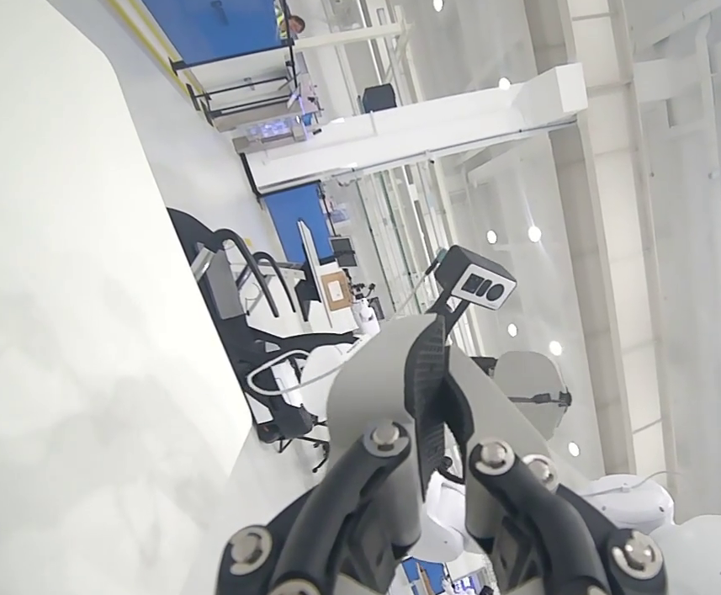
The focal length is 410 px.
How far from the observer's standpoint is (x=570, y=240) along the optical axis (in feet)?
14.835

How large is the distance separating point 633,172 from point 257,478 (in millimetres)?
4291

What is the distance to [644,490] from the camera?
425mm

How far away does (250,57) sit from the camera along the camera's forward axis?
4031 mm

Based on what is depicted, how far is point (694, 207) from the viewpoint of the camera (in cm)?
313.4

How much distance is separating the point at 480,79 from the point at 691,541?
18.417 feet

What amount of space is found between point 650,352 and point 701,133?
2.175m

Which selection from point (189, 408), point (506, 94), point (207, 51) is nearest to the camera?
point (189, 408)

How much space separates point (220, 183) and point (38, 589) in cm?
430.2

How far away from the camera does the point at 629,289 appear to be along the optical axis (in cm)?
382.9

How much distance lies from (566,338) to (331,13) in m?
4.838

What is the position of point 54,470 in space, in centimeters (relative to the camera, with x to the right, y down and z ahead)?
(-20.1, 11.3, 27.8)

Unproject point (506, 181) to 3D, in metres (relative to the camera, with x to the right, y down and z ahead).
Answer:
(1.908, -1.542, 5.244)

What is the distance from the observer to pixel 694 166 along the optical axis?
3079 mm

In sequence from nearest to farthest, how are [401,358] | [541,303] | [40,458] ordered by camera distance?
[401,358] < [40,458] < [541,303]

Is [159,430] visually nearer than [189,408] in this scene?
Yes

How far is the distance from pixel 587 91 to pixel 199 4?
331.8 centimetres

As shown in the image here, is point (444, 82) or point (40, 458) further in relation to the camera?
point (444, 82)

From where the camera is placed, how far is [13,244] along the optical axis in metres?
0.331

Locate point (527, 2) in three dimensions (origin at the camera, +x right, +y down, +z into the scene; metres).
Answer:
(1.745, -3.160, 4.280)

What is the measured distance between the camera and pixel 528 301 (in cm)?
529.2

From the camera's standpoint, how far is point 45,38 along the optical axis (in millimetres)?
487

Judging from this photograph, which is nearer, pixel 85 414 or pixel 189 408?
pixel 85 414
